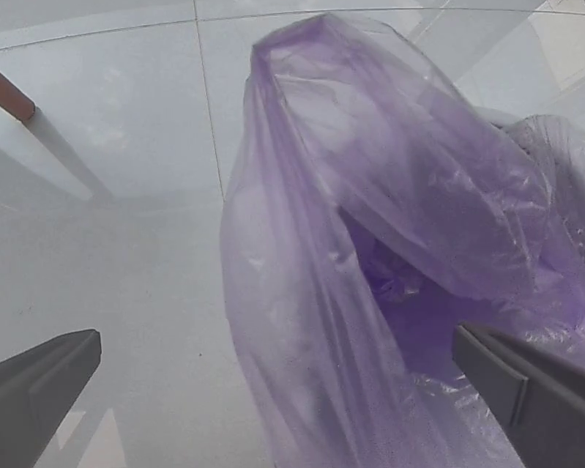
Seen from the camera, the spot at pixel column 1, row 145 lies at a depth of 349 millimeters.
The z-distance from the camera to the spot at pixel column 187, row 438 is 367 millimeters.
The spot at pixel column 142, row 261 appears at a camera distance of 374 millimeters.
